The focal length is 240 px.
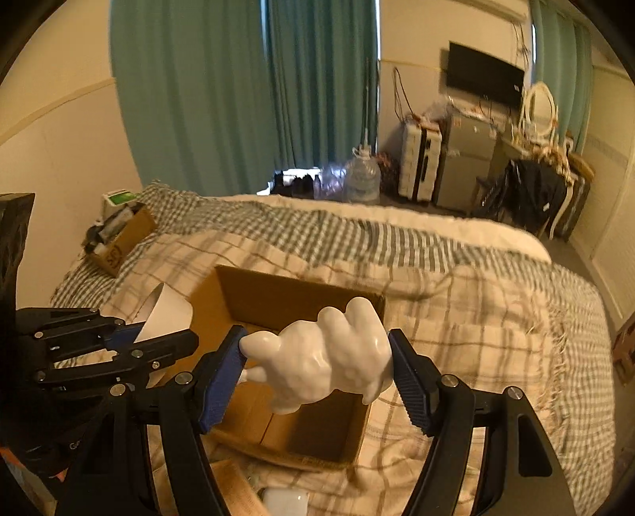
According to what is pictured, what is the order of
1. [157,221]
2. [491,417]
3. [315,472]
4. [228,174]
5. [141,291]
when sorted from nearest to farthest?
[491,417] < [315,472] < [141,291] < [157,221] < [228,174]

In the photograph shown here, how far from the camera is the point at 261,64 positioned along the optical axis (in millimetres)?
1466

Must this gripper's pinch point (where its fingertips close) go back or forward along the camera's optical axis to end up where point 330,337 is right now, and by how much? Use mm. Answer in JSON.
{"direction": "back", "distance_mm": 20}

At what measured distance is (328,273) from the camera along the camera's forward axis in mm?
404

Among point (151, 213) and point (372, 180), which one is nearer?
point (151, 213)

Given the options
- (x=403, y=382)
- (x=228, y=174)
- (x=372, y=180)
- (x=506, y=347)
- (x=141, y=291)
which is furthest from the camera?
(x=372, y=180)

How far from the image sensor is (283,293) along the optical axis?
11.66 inches

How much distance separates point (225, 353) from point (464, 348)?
0.311 metres

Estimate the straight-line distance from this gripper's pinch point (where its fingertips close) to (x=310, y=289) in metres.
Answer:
0.154

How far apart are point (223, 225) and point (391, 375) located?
0.465m

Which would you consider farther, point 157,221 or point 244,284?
point 157,221

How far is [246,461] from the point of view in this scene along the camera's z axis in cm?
19.8

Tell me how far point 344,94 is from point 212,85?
1.178m

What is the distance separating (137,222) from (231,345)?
63.5cm

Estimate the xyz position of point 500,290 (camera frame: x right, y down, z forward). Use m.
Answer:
(0.291, 0.038, 0.309)

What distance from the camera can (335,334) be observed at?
110 mm

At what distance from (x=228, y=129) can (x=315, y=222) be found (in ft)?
4.166

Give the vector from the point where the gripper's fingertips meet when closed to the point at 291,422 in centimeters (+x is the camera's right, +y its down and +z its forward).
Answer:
(-3.1, 14.7, 11.5)

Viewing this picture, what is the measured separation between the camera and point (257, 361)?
0.347 ft

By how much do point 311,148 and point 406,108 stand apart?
96.8 centimetres

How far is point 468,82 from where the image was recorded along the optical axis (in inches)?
50.33

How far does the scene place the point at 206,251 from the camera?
40.9 cm

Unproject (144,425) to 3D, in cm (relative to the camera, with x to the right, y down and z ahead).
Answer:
(-6.5, 6.0, 6.0)

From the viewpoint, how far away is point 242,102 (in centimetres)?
139.5

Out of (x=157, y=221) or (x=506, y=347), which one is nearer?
(x=506, y=347)

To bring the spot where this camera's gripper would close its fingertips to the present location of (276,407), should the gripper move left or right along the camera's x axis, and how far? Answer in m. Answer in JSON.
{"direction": "left", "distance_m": 0.024}

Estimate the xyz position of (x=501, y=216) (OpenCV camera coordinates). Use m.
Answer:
(1.017, -0.275, 1.055)
